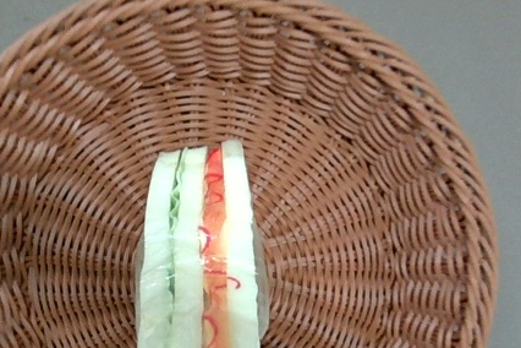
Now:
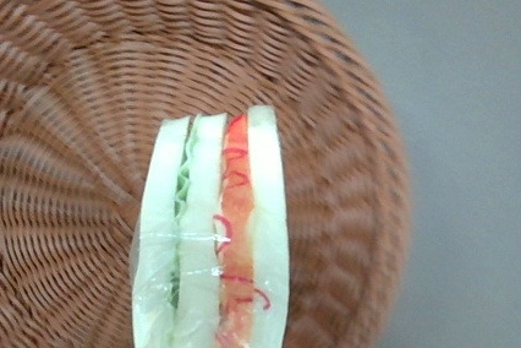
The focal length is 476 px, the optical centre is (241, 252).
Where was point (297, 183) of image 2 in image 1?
[365, 248]
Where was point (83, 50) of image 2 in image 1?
[149, 93]
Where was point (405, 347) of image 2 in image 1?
out of view
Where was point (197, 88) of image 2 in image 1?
[270, 142]
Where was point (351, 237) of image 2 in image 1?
[421, 308]
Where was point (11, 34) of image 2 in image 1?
[82, 67]
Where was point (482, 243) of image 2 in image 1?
out of view
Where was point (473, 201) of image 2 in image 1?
out of view
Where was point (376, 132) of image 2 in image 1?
[469, 207]
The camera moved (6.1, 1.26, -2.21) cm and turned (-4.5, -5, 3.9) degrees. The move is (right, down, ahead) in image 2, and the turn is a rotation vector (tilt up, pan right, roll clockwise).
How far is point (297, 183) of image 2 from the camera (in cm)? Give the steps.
Same point in image 1: (365, 248)
Lens distortion: small
Corrected for the turn = (365, 248) rotated by (4.5, 5, -3.9) degrees = (409, 200)
Shift in x = 409 − 297 = 112 px
Pixels from centre = 409 − 241 = 168 px
Depth = (focal length × move right − pixels from centre × move ahead) ÷ shift = (476 × 6.1 − 168 × (-2.21)) ÷ 112 = (2903.6 − (-371.28)) ÷ 112 = 3274.88 ÷ 112 = 29.2 cm
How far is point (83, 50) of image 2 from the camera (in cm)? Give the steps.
Same point in image 1: (149, 93)
Lens distortion: small
Corrected for the turn = (149, 93) rotated by (4.5, 5, -3.9) degrees = (177, 58)
Shift in x = 177 − 83 = 94 px
Pixels from centre = 177 − 241 = -64 px
Depth = (focal length × move right − pixels from centre × move ahead) ÷ shift = (476 × 6.1 − (-64) × (-2.21)) ÷ 94 = (2903.6 − 141.44) ÷ 94 = 2762.16 ÷ 94 = 29.4 cm
